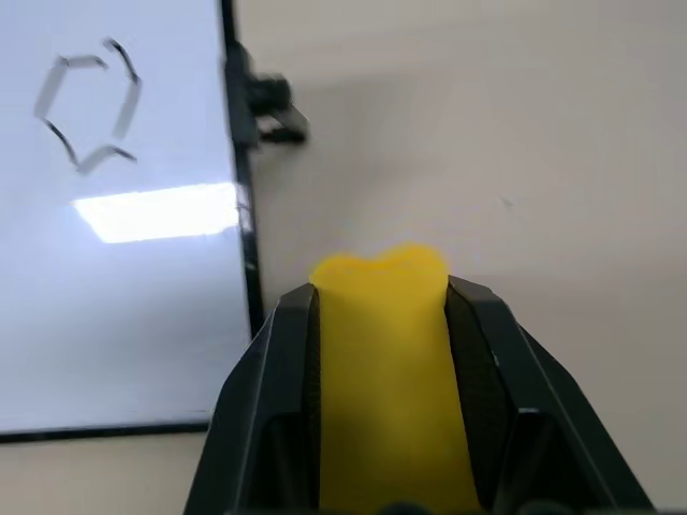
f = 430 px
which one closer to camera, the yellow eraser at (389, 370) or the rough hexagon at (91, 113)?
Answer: the yellow eraser
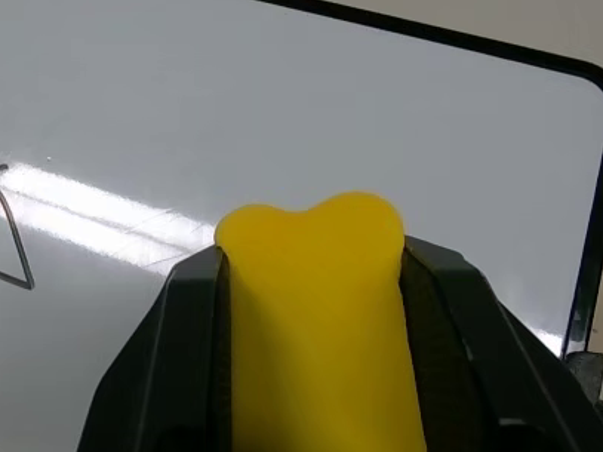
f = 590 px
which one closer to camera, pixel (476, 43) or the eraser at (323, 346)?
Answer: the eraser at (323, 346)
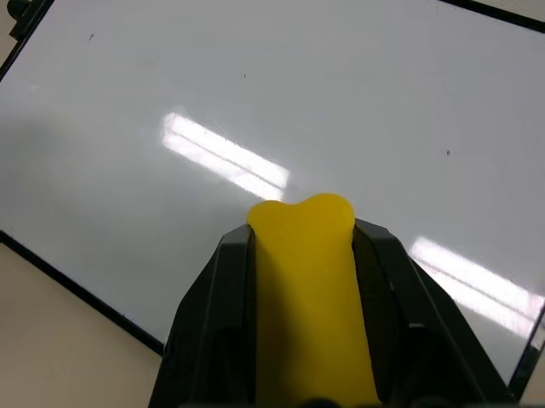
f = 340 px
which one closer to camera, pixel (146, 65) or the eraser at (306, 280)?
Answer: the eraser at (306, 280)
